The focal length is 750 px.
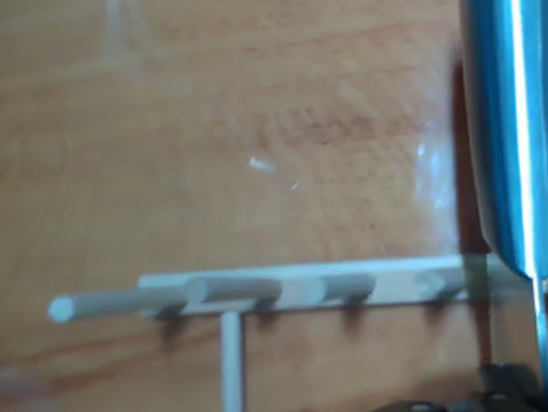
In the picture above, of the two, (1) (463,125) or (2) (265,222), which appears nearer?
(1) (463,125)

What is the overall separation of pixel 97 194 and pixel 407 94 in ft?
0.530

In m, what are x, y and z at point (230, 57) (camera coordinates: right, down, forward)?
(-0.021, -0.073, 0.377)

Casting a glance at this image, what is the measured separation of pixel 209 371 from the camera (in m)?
0.365

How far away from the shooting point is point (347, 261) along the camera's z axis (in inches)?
13.71

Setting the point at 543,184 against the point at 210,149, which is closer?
the point at 543,184

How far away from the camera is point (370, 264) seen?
33.5 cm

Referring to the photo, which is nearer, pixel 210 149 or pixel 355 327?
pixel 355 327

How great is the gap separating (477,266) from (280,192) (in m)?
0.101

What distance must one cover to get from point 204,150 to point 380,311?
116 mm

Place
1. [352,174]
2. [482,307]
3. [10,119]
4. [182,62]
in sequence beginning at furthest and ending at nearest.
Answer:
[10,119], [182,62], [352,174], [482,307]

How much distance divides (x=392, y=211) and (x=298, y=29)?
0.328 feet

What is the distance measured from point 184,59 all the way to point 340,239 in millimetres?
120

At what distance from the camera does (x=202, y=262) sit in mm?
371

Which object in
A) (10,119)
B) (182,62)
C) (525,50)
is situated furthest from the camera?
(10,119)

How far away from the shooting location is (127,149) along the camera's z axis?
15.30 inches

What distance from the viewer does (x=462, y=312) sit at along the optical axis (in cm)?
33.2

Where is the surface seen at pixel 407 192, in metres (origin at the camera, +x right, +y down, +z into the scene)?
(0.061, -0.006, 0.344)

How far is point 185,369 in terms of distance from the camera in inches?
14.50

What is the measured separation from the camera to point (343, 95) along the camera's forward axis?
0.358 metres

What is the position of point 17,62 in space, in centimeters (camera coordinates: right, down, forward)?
(-13.0, -7.3, 41.0)

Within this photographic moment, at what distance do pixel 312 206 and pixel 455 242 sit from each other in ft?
0.229

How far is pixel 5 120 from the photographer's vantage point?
41.0 centimetres
